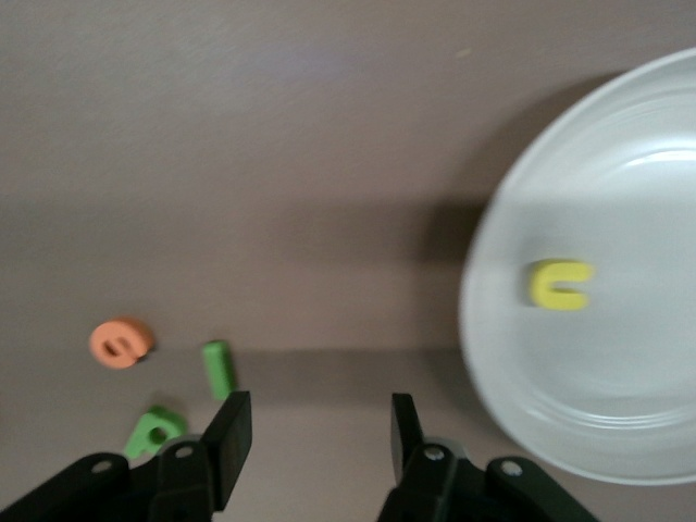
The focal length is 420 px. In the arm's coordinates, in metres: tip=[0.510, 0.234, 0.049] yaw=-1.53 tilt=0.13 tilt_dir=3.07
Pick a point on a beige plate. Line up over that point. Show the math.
Beige plate: at (609, 414)
Going straight down, the gripper lands at: (330, 352)
Error right in the picture ≈ 0.146 m
Error up in the picture ≈ -0.035 m
Picture right, in the arm's axes = (cos(yaw), sin(yaw)) = (cos(-1.53), sin(-1.53)) = (0.041, -0.999)
Picture up, in the arm's axes = (-sin(yaw), cos(yaw)) = (0.999, 0.041)
Move = error right * picture right + error up * picture up = 0.146 * (0.041, -0.999) + (-0.035) * (0.999, 0.041) = (-0.029, -0.147) m
Target = tip + move = (0.510, 0.234) + (-0.029, -0.147) = (0.481, 0.087) m
Length of the move = sqrt((-0.029)^2 + (-0.147)^2) = 0.150 m
Lined up already (within 0.02 m)? 0.150 >= 0.02, so no
